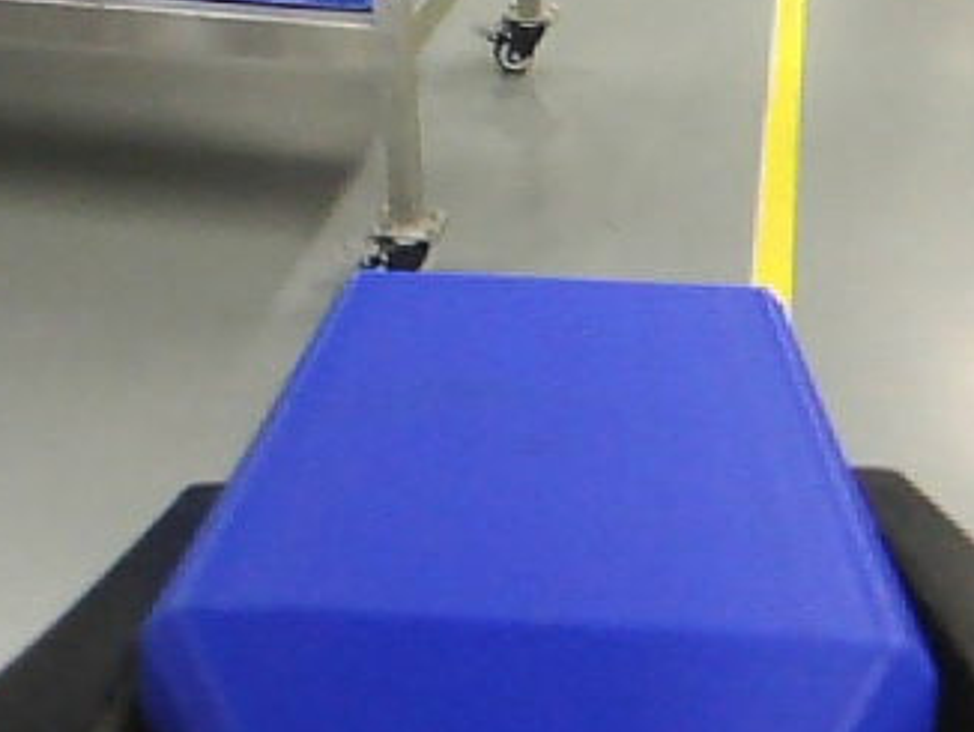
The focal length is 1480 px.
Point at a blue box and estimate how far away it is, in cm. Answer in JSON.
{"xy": [530, 646], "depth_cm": 8.3}
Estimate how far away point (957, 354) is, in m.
1.875
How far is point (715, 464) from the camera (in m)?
0.101
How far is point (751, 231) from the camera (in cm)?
213.8
